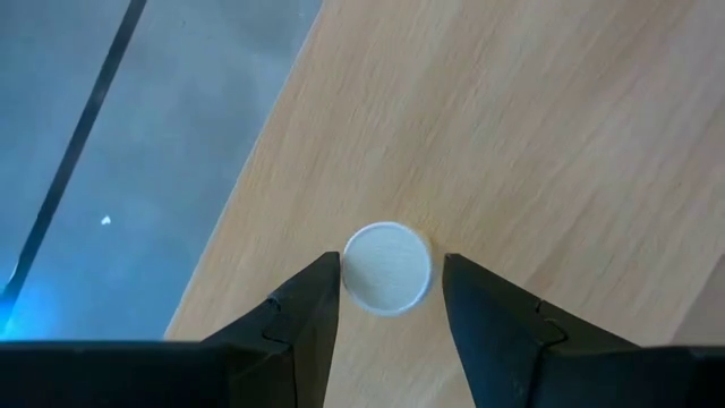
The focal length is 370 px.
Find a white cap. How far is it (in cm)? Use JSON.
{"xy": [389, 265], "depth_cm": 9.7}
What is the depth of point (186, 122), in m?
1.150
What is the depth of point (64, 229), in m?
1.258
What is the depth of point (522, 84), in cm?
15.2
